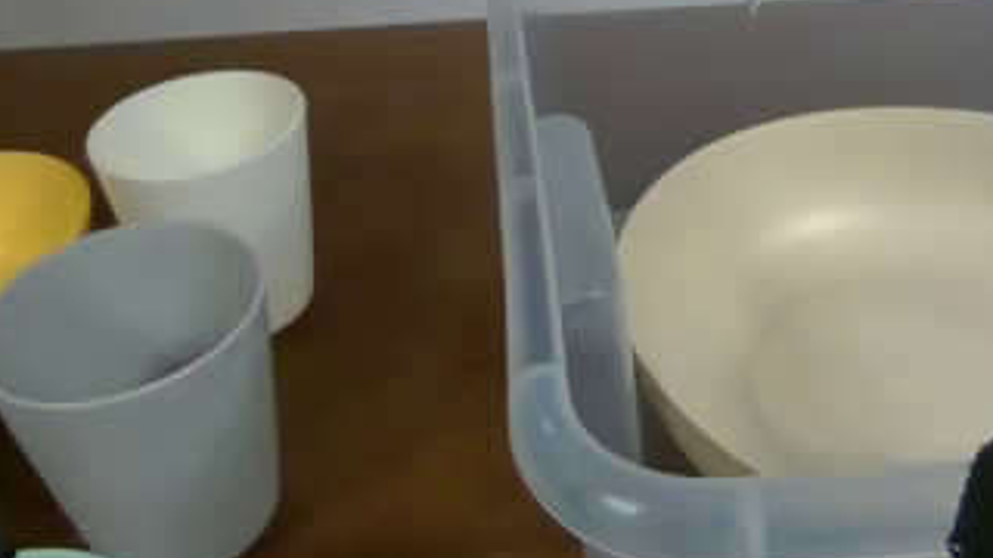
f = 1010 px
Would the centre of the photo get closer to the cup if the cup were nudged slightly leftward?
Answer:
No
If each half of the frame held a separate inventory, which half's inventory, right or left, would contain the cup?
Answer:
Left
